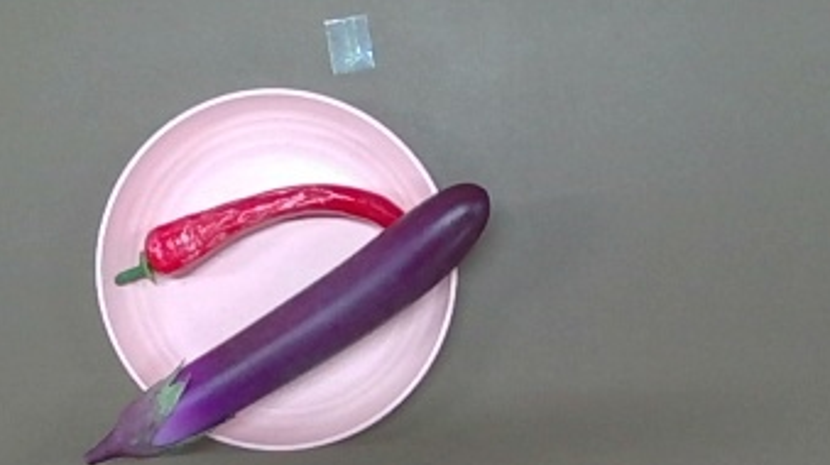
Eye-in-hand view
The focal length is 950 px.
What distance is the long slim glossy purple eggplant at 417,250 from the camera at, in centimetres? It's about 49.1 centimetres away.
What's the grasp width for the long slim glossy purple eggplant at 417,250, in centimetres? Maybe 3.6 centimetres.
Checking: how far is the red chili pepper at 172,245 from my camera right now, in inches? 20.5 inches or so.
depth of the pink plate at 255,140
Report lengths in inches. Somewhere near 20.6 inches.
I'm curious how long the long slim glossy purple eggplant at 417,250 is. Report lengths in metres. About 0.240 metres.
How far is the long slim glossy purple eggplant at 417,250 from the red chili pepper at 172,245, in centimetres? ~13.6 centimetres
